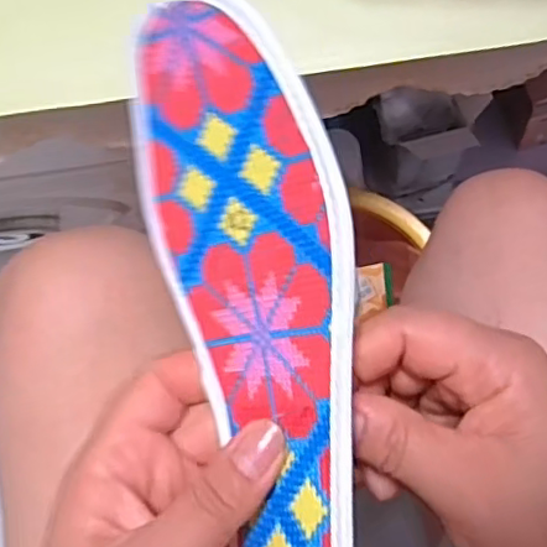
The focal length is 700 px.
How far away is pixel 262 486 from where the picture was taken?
0.239 meters

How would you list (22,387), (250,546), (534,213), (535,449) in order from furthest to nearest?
(534,213)
(22,387)
(250,546)
(535,449)

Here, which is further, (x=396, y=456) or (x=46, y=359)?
(x=46, y=359)

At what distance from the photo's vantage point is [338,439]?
0.732 feet

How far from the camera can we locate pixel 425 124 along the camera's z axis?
2.029ft

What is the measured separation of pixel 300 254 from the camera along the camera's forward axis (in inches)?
9.03

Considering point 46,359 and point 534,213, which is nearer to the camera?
point 46,359

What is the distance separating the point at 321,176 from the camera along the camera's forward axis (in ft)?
0.712

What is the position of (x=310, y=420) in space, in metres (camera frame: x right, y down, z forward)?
(0.013, 0.046, 0.233)

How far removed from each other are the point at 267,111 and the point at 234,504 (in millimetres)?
124

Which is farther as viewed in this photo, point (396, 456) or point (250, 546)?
point (250, 546)

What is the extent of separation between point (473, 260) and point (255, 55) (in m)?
0.289

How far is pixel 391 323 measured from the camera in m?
0.233

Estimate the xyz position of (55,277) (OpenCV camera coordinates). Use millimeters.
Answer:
(-115, 0, 405)

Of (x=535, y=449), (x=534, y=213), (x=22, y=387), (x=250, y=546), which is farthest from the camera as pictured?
(x=534, y=213)

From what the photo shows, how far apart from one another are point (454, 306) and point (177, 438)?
0.248 meters

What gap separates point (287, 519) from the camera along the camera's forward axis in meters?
0.240

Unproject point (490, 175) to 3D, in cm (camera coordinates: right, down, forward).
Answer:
(16.3, -7.3, 50.3)

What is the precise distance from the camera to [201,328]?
26.4 cm

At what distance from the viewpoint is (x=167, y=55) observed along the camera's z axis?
9.59 inches

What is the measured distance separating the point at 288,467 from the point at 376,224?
1.327ft

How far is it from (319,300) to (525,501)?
0.288 feet

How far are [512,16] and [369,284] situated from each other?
1.008 ft
